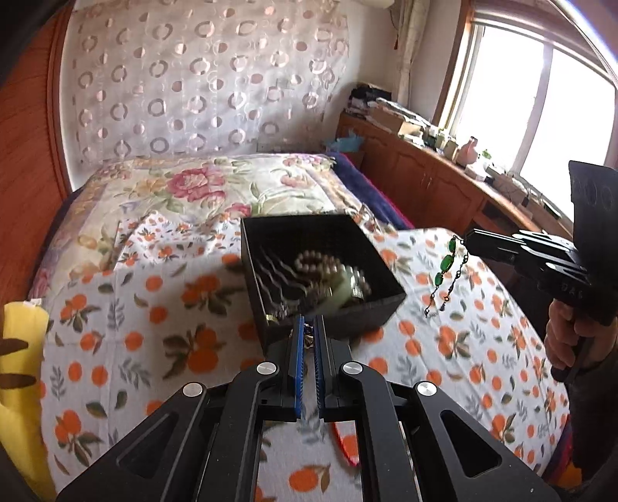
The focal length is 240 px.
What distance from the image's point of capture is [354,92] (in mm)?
1749

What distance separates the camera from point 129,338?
170 millimetres

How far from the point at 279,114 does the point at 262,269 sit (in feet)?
6.304

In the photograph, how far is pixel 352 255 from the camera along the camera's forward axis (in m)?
0.268

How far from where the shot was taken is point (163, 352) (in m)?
0.172

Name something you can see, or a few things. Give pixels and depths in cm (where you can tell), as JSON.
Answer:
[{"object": "floral quilt", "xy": [216, 185], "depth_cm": 90.6}, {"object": "black open box", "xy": [382, 301]}, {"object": "green-stone chain", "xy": [444, 268]}, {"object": "pale green bangle", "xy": [339, 286]}, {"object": "wooden cabinet", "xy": [424, 174], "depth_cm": 133.6}, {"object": "pearl strand", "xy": [320, 263]}]

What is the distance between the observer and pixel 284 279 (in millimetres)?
249

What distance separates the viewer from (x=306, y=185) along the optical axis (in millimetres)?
1036

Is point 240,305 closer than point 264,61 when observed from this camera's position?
Yes

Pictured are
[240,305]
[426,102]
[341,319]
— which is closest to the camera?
[341,319]

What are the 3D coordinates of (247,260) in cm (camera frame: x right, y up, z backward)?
(-5.5, 0.2, -21.0)

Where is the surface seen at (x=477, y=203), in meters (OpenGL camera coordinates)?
(0.940, 0.332, -1.048)

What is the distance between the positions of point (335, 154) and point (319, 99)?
81.2 cm

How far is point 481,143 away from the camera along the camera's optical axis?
114.4 cm

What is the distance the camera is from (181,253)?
0.588 m

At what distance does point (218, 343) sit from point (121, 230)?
70.5 centimetres

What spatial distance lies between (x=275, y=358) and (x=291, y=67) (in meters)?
2.087

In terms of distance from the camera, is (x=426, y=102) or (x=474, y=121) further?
(x=426, y=102)
